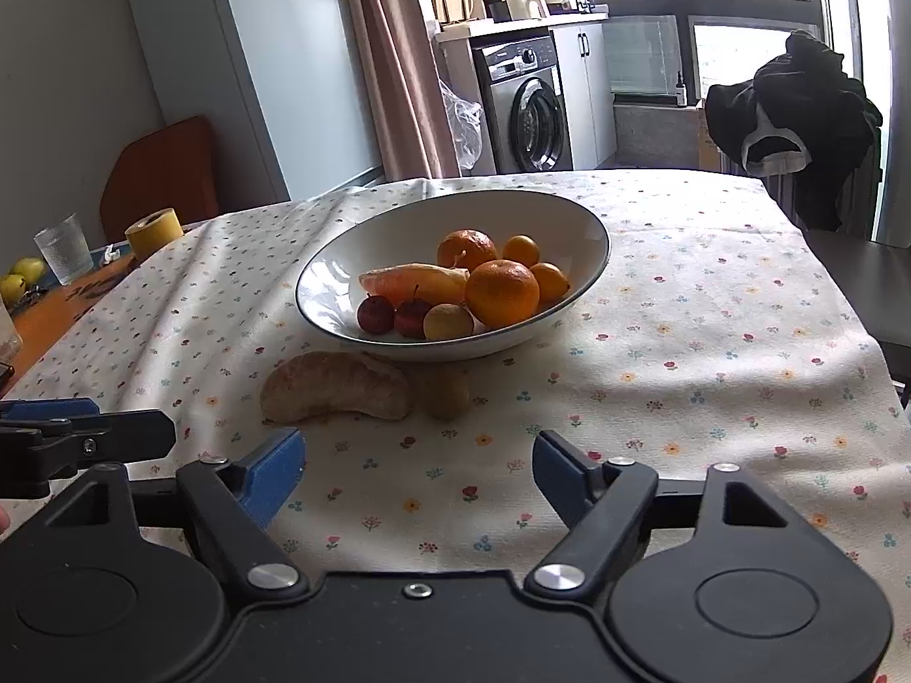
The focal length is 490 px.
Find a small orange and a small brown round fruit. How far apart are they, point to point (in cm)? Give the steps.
Small orange: at (502, 293), depth ~ 26.1 cm
Small brown round fruit: at (376, 314), depth ~ 29.9 cm
Difference in the image plane ~ 7.2 cm
Depth difference = 29.9 - 26.1 = 3.8 cm
Distance = sqrt(difference in the image plane**2 + depth difference**2) = sqrt(7.2**2 + 3.8**2) = 8.1 cm
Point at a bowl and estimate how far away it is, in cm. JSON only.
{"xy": [572, 240], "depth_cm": 31.5}
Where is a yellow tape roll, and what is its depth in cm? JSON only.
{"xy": [158, 229], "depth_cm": 58.5}
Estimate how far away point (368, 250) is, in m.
0.374
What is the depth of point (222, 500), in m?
0.076
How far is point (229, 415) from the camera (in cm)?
27.7
